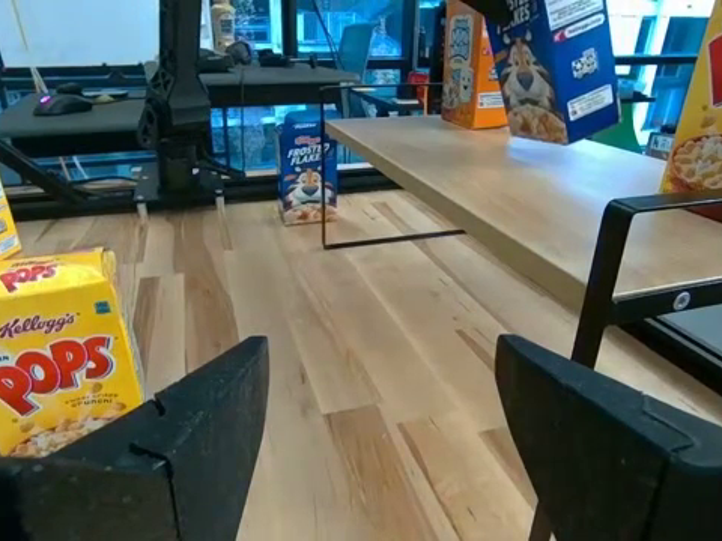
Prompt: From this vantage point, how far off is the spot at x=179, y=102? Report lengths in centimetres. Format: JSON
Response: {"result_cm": 62.1}

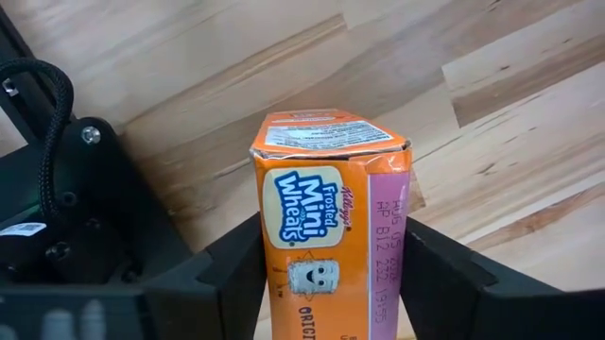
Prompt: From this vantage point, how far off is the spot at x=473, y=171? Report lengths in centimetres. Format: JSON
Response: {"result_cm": 21.9}

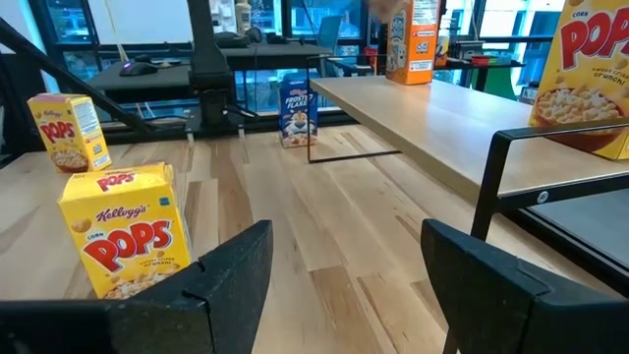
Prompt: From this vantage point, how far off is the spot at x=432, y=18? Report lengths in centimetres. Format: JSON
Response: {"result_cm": 43.2}

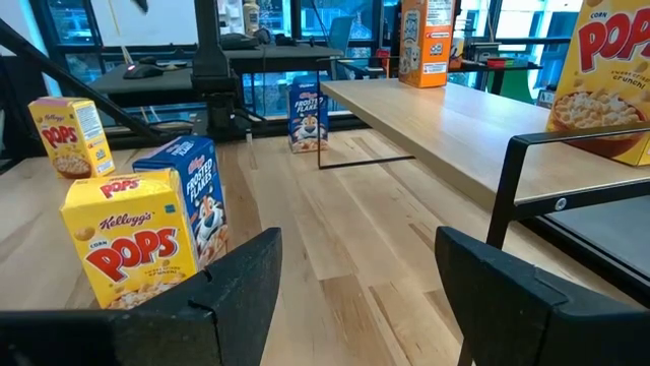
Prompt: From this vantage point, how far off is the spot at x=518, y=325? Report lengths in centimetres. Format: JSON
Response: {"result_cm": 6.5}

